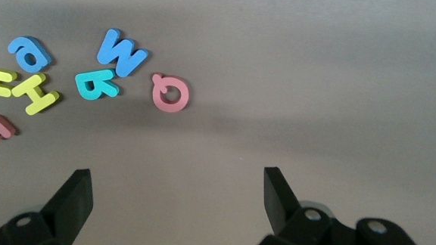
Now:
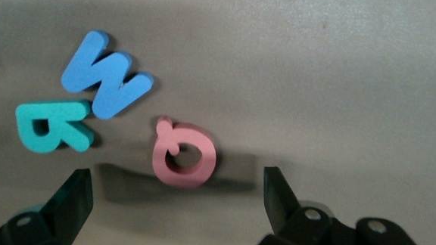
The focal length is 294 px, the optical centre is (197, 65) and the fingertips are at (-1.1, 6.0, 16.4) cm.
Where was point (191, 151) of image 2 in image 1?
[174, 90]
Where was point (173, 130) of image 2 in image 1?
[162, 79]
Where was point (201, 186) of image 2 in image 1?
[183, 110]
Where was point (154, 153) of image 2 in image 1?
[153, 93]
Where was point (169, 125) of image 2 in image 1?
[159, 76]
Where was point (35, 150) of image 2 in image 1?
[88, 99]
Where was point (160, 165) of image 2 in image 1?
[157, 99]
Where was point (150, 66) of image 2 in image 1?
[145, 45]
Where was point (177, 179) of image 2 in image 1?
[168, 107]
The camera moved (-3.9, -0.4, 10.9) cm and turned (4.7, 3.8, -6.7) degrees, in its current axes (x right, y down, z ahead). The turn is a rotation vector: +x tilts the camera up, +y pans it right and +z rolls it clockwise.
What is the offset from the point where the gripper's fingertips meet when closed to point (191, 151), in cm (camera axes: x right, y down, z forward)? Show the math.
In image 1: (174, 90)
Lens distortion: small
Without the rotation = (174, 90) rotated by (-4.7, -3.8, 6.7) degrees = (150, 111)
Disparity in x = 150 - 191 = -41 px
Pixels from centre = 150 - 197 = -47 px
Depth = (focal length * move right - pixels from centre * move ahead) / disparity = (294 * (-3.9) - (-47) * 10.9) / (-41) = (-1146.6 - (-512.3)) / (-41) = -634.3 / (-41) = 15.5 cm
Right of the camera = (x - centre x) * depth / focal length = (191 - 197) * 15.5 / 294 = -0.3 cm
Down from the camera = (y - centre y) * depth / focal length = (151 - 65) * 15.5 / 294 = 4.5 cm
Offset = (right, down, depth) - fingertips = (-0.3, 4.5, 15.5) - (-1.1, 6.0, 16.4) = (0.8, -1.5, -0.9) cm
Between the fingers? maybe
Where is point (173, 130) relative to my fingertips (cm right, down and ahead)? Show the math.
In image 1: (162, 79)
Lens distortion: small
Without the rotation = (162, 79) rotated by (-4.7, -3.8, 6.7) degrees = (139, 98)
Disparity in x = 139 - 173 = -34 px
Pixels from centre = 139 - 197 = -58 px
Depth = (focal length * move right - pixels from centre * move ahead) / disparity = (294 * (-3.9) - (-58) * 10.9) / (-34) = (-1146.6 - (-632.2)) / (-34) = -514.4 / (-34) = 15.1 cm
Right of the camera = (x - centre x) * depth / focal length = (173 - 197) * 15.1 / 294 = -1.2 cm
Down from the camera = (y - centre y) * depth / focal length = (130 - 65) * 15.1 / 294 = 3.3 cm
Offset = (right, down, depth) - fingertips = (-1.2, 3.3, 15.1) - (-1.1, 6.0, 16.4) = (-0.1, -2.7, -1.3) cm
Between the fingers? no
